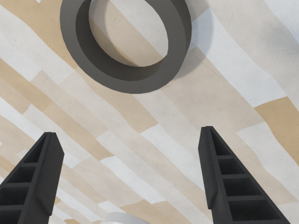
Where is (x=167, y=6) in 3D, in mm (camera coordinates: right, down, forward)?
(12, -72, 199)

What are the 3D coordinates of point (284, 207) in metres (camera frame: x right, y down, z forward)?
(0.155, 0.110, 0.331)

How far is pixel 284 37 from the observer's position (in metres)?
0.213

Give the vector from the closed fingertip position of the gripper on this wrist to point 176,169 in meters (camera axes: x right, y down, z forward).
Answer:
(0.041, 0.054, 0.202)

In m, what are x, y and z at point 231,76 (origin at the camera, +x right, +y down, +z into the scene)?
(0.069, -0.030, 0.245)

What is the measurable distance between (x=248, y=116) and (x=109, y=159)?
0.183 meters

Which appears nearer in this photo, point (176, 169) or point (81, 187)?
point (176, 169)

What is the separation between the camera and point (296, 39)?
21.1 centimetres

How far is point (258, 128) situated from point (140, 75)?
0.121m

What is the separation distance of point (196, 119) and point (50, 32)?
0.528 feet

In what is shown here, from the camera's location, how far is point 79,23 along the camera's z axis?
236 mm

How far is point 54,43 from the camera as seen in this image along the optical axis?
0.278m

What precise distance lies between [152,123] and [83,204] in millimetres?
232

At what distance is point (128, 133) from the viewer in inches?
12.91

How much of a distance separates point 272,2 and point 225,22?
3.4cm

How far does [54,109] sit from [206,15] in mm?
207

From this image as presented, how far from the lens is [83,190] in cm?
43.6

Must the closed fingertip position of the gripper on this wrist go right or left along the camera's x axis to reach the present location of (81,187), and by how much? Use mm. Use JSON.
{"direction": "left", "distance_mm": 92}

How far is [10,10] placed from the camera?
26.9cm

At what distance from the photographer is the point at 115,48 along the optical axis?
0.261 metres

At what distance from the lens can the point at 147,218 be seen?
1.425 ft
